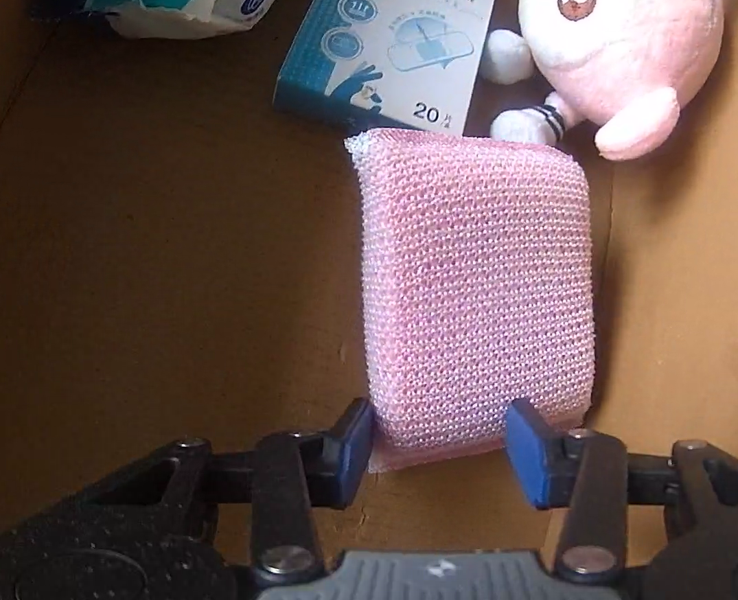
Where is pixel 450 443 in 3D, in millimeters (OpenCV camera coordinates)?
(23, 42, 145)

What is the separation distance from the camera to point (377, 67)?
17.1cm

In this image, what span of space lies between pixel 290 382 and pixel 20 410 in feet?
0.339

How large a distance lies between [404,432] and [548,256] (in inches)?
2.74

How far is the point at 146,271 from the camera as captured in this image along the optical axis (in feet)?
0.554

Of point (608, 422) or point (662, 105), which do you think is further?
point (608, 422)

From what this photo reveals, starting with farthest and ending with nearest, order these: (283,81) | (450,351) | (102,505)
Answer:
(283,81) > (450,351) > (102,505)

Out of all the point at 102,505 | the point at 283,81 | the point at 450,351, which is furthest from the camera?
the point at 283,81

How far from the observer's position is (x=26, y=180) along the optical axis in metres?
0.160

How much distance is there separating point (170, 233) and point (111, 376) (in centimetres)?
5.4

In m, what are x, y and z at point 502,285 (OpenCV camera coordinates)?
(0.039, -0.004, 0.146)

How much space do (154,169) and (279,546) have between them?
14.9 centimetres

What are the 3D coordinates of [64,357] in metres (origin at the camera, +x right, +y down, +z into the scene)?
(-0.108, 0.020, 0.158)

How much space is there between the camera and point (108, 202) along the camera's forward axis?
167 millimetres

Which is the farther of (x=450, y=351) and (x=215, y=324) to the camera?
(x=215, y=324)

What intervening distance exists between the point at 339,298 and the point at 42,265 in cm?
11.2

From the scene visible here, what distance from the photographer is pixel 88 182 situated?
0.166 meters

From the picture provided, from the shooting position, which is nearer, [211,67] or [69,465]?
[69,465]

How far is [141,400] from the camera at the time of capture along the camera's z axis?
0.536ft

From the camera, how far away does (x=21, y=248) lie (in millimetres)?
158

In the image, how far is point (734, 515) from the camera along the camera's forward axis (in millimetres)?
58

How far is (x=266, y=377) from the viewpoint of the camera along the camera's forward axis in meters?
0.174
